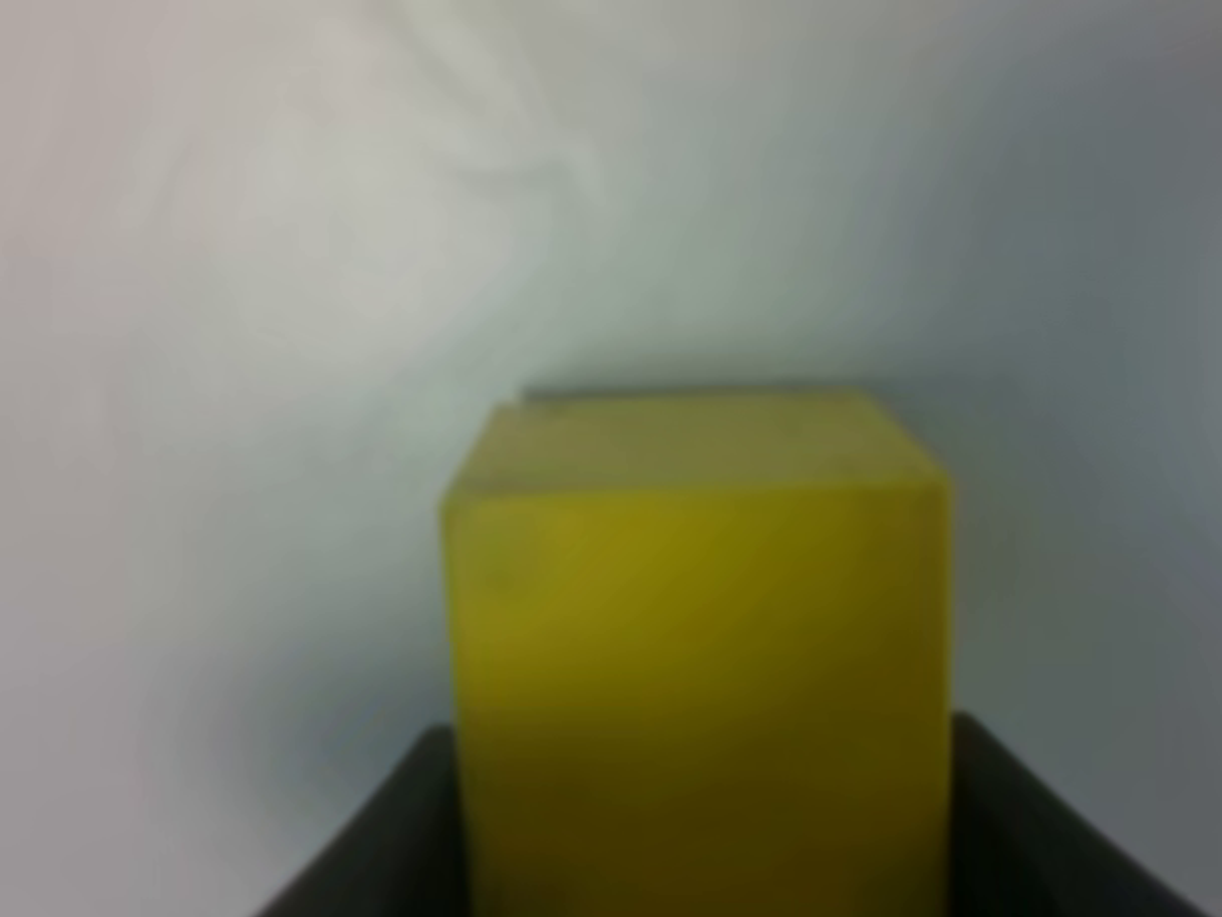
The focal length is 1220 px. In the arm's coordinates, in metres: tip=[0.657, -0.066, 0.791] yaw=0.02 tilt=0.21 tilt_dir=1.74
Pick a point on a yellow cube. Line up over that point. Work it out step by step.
Yellow cube: pixel (701, 665)
Going straight down, the gripper lands at: (671, 787)
Gap right in the picture ≈ 0.002 m
Gap up in the picture ≈ 0.017 m
Picture right, in the arm's axes = (cos(yaw), sin(yaw)) = (cos(0.02), sin(0.02)) = (1.000, 0.020)
Picture up, in the arm's axes = (-sin(yaw), cos(yaw)) = (-0.020, 1.000)
Move = gap right × picture right + gap up × picture up = 0.002 × (1.000, 0.020) + 0.017 × (-0.020, 1.000) = (0.002, 0.017) m
Goal = tip + move = (0.657, -0.066) + (0.002, 0.017) = (0.659, -0.049) m
Length of the move = √(0.002² + 0.017²) = 0.017 m
Lined up before the move (within 0.02 m)? 0.017 < 0.02, so yes
